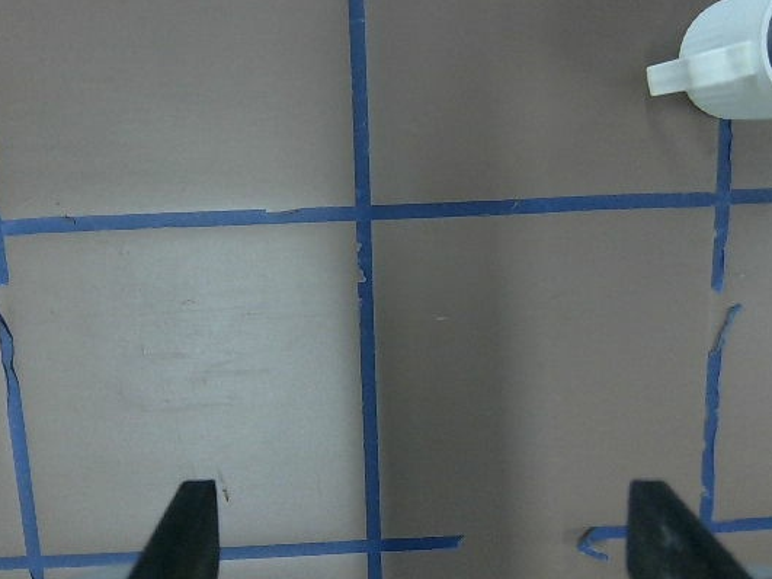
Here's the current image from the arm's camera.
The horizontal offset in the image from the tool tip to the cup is 18.7 cm right.
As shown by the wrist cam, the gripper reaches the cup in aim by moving up.
